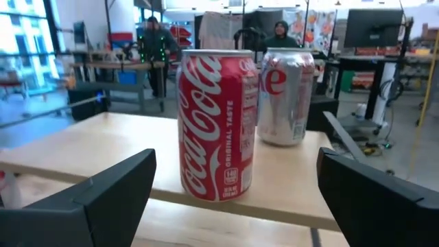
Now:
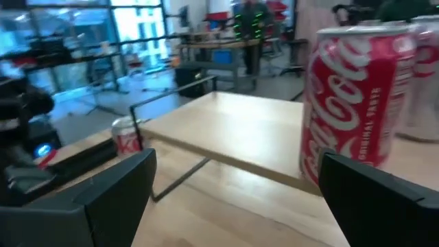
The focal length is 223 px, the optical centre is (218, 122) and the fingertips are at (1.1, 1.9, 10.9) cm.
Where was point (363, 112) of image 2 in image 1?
[222, 123]
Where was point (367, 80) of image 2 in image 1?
[221, 94]
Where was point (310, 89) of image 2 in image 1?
[179, 104]
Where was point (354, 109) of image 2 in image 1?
[215, 120]
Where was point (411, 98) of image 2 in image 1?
[271, 111]
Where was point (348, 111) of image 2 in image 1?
[211, 123]
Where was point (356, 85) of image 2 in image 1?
[213, 98]
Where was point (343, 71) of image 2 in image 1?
[202, 86]
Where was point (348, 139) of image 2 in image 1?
[214, 149]
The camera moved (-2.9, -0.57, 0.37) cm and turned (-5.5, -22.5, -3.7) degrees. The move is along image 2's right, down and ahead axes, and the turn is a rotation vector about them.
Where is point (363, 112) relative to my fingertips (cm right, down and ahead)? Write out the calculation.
In image 1: (222, 123)
Lens distortion: small
With the camera's turn undone = (222, 123) rotated by (5.5, 22.5, 3.7) degrees = (316, 104)
Disparity in x = 316 - 363 = -47 px
Pixels from centre = 316 - 218 = 98 px
Depth = (focal length * move right - pixels from centre * move ahead) / disparity = (223 * (-2.9) - 98 * 0.37) / (-47) = (-646.7 - 36.26) / (-47) = -682.96 / (-47) = 14.5 cm
Right of the camera ~ 9.6 cm
Down from the camera ~ -0.7 cm
From the fingertips = (right, down, depth) - fingertips = (9.6, -0.7, 14.5) - (1.1, 1.9, 10.9) = (8.5, -2.6, 3.6) cm
Between the fingers? no
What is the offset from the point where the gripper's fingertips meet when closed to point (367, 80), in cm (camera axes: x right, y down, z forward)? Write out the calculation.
In image 1: (221, 94)
Lens distortion: small
With the camera's turn undone = (221, 94) rotated by (5.5, 22.5, 3.7) degrees = (318, 71)
Disparity in x = 318 - 367 = -49 px
Pixels from centre = 318 - 218 = 100 px
Depth = (focal length * move right - pixels from centre * move ahead) / disparity = (223 * (-2.9) - 100 * 0.37) / (-49) = (-646.7 - 37) / (-49) = -683.7 / (-49) = 14.0 cm
Right of the camera ~ 9.5 cm
Down from the camera ~ -2.7 cm
From the fingertips = (right, down, depth) - fingertips = (9.5, -2.7, 14.0) - (1.1, 1.9, 10.9) = (8.4, -4.6, 3.1) cm
Between the fingers? no
